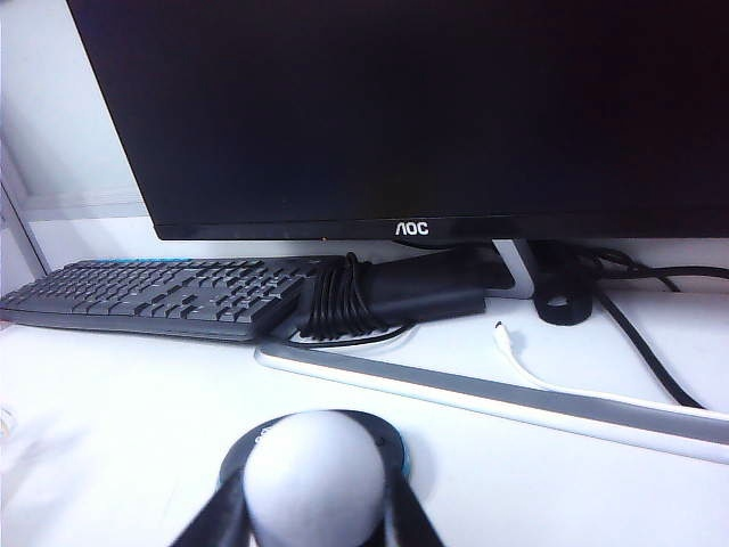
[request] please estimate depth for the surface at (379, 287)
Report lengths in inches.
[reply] Approximately 15.4 inches.
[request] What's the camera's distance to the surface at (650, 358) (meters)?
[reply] Roughly 0.287 meters from the viewpoint.
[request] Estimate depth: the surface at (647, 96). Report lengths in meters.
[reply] About 0.227 meters.
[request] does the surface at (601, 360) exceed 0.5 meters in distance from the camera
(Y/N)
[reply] N.
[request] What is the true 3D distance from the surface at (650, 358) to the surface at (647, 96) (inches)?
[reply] Somewhere around 5.6 inches.
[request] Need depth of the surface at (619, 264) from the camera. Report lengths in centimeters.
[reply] Maybe 36.3 centimeters.
